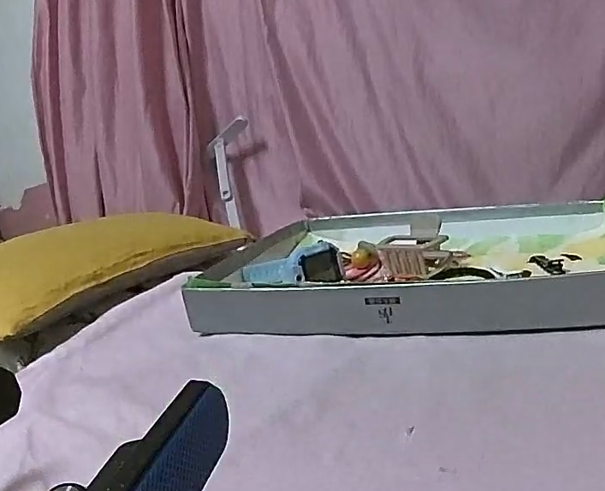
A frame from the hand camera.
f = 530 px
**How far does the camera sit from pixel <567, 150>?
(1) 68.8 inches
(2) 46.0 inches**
2

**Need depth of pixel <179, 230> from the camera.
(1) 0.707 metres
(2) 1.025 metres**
2

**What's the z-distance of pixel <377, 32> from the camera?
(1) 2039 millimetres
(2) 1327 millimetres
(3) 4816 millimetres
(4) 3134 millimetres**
2

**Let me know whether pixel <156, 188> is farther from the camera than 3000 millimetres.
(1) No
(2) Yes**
1

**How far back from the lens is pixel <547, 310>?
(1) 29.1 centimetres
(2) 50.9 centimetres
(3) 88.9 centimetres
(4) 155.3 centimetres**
1

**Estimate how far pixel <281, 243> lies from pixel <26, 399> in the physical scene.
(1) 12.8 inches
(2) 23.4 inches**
1

